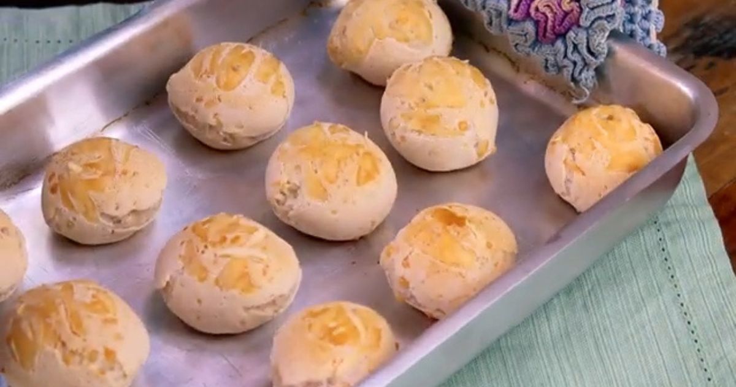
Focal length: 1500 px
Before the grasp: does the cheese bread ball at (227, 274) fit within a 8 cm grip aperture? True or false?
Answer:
True
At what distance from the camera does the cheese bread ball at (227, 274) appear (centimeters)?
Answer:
Approximately 55.2 cm
